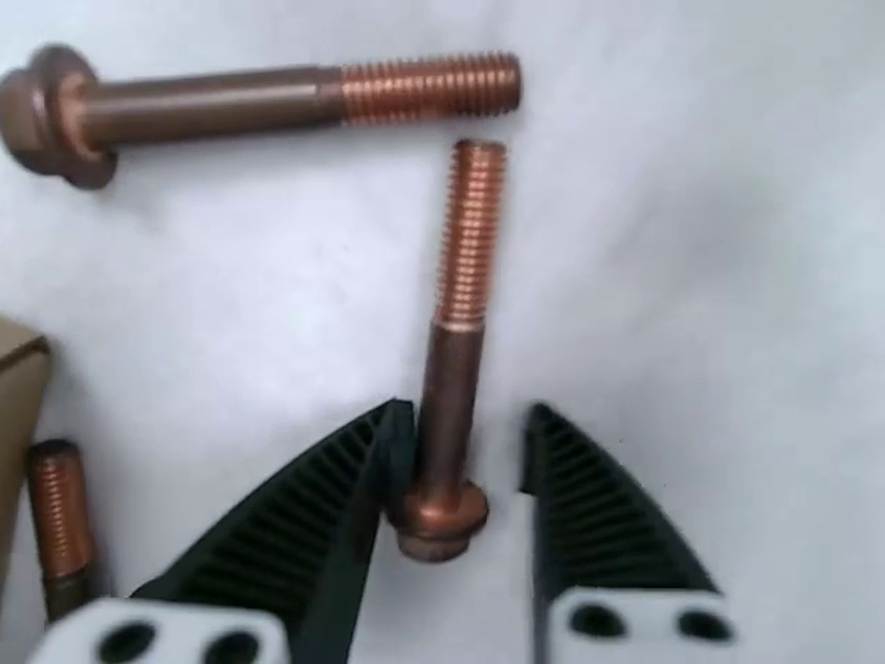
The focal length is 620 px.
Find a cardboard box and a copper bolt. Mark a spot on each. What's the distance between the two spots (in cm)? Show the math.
Cardboard box: pixel (22, 346), depth ≈ 12.8 cm
Copper bolt: pixel (444, 508), depth ≈ 13.6 cm
Difference across the image ≈ 9.3 cm
Depth difference = 13.6 - 12.8 = 0.8 cm
Distance = √(difference across the image² + depth difference²) = √(9.3² + 0.8²) = 9.3 cm
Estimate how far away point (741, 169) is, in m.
0.122
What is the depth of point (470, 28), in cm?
11.6
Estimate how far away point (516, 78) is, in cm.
11.2
